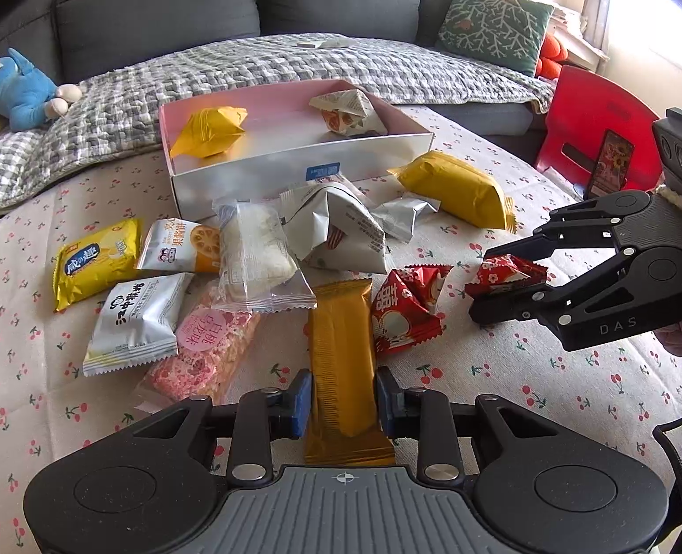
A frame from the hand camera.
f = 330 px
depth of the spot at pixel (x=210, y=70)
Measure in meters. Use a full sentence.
Along the camera's viewing axis, the spot at pixel (x=210, y=70) is 0.398 meters out.
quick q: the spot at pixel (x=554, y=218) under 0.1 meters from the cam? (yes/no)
no
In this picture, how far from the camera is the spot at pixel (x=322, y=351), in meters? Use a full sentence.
The camera is separated from the spot at pixel (x=322, y=351) by 0.150 meters.
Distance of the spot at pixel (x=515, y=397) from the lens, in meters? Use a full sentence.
Looking through the camera, the spot at pixel (x=515, y=397) is about 0.163 meters away.
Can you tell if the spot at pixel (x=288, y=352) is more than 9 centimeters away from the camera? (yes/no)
yes
